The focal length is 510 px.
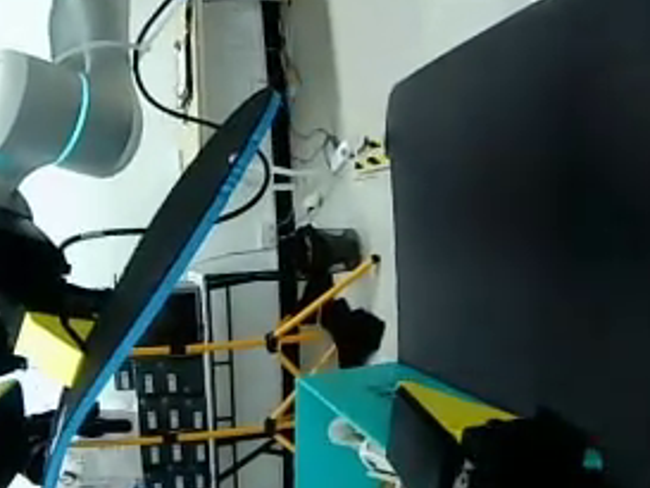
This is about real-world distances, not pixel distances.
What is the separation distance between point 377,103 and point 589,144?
193.6 centimetres

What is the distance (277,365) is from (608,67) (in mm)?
3105

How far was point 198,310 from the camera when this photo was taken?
104.69 inches

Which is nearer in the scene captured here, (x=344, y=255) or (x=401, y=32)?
(x=401, y=32)

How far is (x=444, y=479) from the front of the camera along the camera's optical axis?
0.084 m

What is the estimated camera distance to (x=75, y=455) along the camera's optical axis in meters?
2.740

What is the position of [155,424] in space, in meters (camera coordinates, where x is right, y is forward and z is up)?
(-0.914, 2.609, -1.047)

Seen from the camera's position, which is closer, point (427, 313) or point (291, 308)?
point (427, 313)

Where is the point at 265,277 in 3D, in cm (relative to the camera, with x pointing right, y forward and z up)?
(-36.7, 310.9, -20.7)

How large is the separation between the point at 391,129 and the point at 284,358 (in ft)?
6.593

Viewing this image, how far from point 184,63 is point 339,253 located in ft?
4.599

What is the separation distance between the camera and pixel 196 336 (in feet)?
8.745

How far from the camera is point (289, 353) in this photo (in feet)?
9.850

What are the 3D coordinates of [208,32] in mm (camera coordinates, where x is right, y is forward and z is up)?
(-756, 3170, 1463)

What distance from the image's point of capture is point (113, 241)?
2.849m

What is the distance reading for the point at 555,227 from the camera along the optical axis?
1.465ft

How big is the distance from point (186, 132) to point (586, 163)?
265.4 cm

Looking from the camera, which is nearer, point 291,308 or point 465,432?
point 465,432

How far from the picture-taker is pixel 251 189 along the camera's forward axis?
125.90 inches

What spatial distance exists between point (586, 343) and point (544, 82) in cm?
24.2

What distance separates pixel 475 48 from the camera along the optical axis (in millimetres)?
523

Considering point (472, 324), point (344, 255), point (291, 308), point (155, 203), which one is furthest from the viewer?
point (291, 308)

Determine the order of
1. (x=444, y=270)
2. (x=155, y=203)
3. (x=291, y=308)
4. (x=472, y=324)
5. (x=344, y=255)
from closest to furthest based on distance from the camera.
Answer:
(x=472, y=324)
(x=444, y=270)
(x=344, y=255)
(x=155, y=203)
(x=291, y=308)
